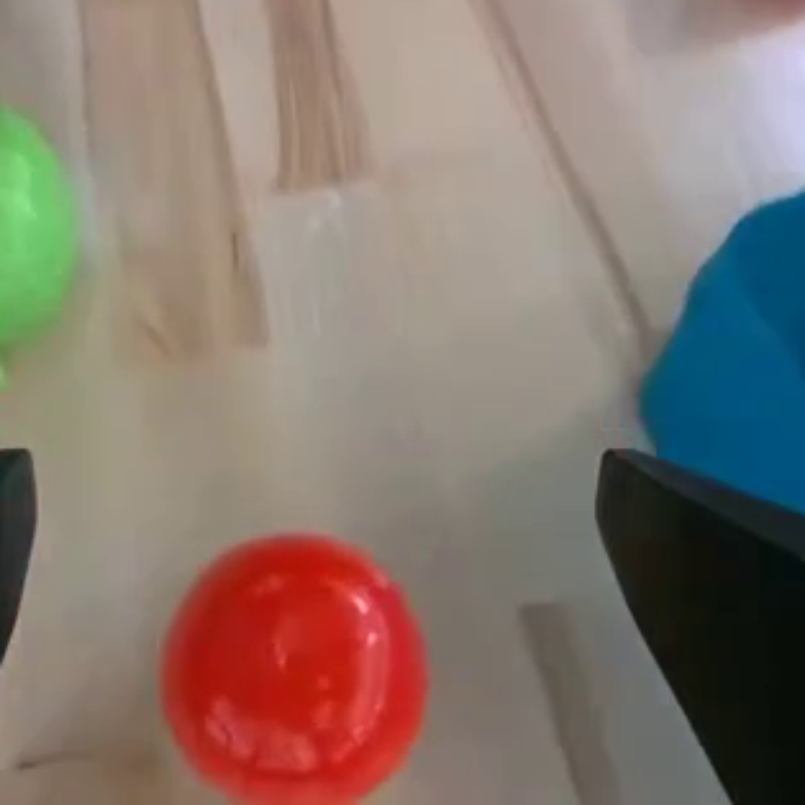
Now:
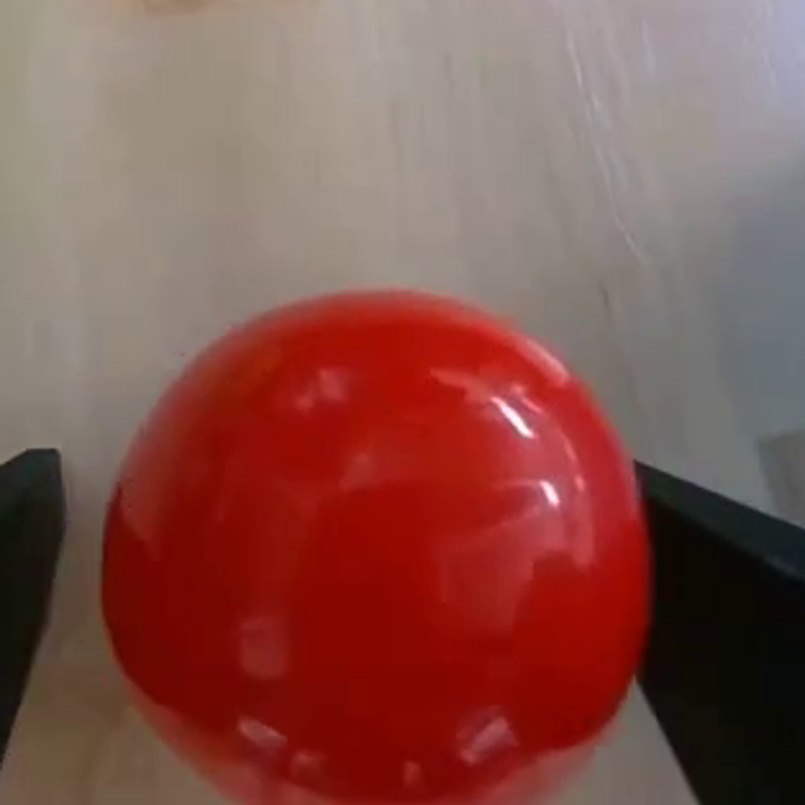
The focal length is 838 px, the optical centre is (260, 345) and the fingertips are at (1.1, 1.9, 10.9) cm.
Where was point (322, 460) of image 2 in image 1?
[265, 622]
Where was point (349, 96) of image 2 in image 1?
[285, 405]
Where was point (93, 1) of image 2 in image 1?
[138, 352]
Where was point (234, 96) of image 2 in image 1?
[219, 407]
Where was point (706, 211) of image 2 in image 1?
[488, 467]
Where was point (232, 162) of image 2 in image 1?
[218, 447]
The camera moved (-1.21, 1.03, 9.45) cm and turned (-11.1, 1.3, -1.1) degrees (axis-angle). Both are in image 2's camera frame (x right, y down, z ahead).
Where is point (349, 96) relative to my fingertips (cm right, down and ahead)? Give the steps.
In image 1: (285, 405)
Lens distortion: small
Corrected for the turn = (285, 405) rotated by (11.1, -1.3, 1.1) degrees = (266, 242)
Disparity in y = 242 − 96 = 146 px
Pixels from centre = 242 − 345 = -103 px
Depth = (focal length × move down − pixels from centre × move ahead) / disparity = (838 × 1.03 − (-103) × 9.45) / 146 = (863.14 − (-973.35)) / 146 = 1836.49 / 146 = 12.6 cm
Right of the camera = (x − centre x) × depth / focal length = (349 − 260) × 12.6 / 838 = 1.3 cm
Down from the camera = (y − centre y) × depth / focal length = (96 − 345) × 12.6 / 838 = -3.7 cm
From the fingertips = (right, down, depth) − fingertips = (1.3, -3.7, 12.6) − (1.1, 1.9, 10.9) = (0.2, -5.6, 1.7) cm
If I closed now, would that point be between the fingertips? no
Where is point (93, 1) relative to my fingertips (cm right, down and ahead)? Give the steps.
In image 1: (138, 352)
Lens distortion: small
Corrected for the turn = (138, 352) rotated by (11.1, -1.3, 1.1) degrees = (118, 185)
Disparity in y = 185 − 1 = 184 px
Pixels from centre = 185 − 345 = -160 px
Depth = (focal length × move down − pixels from centre × move ahead) / disparity = (838 × 1.03 − (-160) × 9.45) / 184 = (863.14 − (-1512)) / 184 = 2375.14 / 184 = 12.9 cm
Right of the camera = (x − centre x) × depth / focal length = (93 − 260) × 12.9 / 838 = -2.6 cm
Down from the camera = (y − centre y) × depth / focal length = (1 − 345) × 12.9 / 838 = -5.3 cm
From the fingertips = (right, down, depth) − fingertips = (-2.6, -5.3, 12.9) − (1.1, 1.9, 10.9) = (-3.7, -7.2, 2.0) cm
If I closed now, would that point be between the fingertips? no
